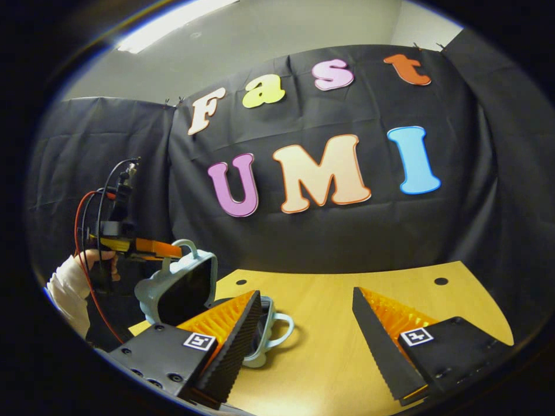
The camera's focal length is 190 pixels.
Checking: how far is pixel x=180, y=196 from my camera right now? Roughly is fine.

1.01 m.

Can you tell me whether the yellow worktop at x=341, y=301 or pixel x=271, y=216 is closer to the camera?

The yellow worktop at x=341, y=301.

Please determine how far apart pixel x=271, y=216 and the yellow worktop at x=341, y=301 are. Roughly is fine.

0.49 m.

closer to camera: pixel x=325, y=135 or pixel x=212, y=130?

Pixel x=325, y=135.

